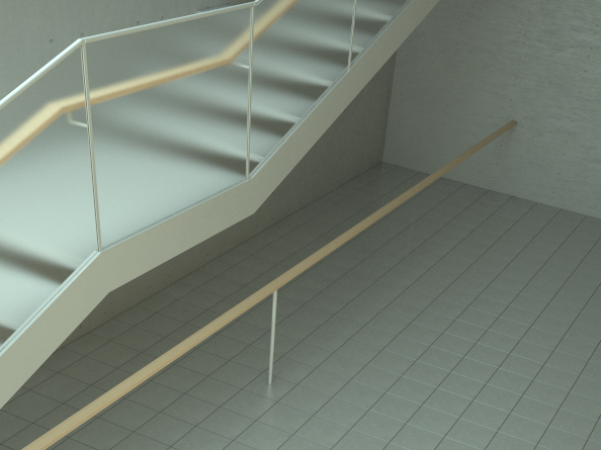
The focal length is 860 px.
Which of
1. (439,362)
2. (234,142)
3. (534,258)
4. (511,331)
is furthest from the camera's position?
(534,258)

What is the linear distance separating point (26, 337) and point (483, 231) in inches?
273

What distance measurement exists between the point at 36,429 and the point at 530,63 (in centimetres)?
756

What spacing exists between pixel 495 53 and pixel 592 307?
3.78 meters

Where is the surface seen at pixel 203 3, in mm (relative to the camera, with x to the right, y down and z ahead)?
(-779, -1690, 8166)

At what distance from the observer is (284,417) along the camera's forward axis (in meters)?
6.52

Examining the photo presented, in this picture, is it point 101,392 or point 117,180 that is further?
point 101,392

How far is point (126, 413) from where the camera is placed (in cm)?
641

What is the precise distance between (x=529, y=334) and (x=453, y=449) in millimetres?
2214

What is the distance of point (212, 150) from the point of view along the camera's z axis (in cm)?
577

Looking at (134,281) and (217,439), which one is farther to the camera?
(134,281)

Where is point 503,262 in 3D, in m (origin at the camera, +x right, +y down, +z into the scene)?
(2.19, 0.38, 9.69)

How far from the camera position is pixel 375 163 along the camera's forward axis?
12.3m

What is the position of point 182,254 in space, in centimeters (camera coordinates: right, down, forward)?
(-111, 28, 858)

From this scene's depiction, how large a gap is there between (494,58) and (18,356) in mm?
8288

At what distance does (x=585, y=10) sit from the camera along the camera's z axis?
10.8 meters

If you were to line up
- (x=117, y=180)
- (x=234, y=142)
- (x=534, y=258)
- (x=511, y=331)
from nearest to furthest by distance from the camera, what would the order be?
(x=117, y=180), (x=234, y=142), (x=511, y=331), (x=534, y=258)

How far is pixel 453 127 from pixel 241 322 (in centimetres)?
508

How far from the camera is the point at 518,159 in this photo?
455 inches

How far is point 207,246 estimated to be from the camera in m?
8.95

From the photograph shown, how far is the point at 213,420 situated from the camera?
640 cm

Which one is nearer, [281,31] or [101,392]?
[281,31]

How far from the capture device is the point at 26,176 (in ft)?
14.4
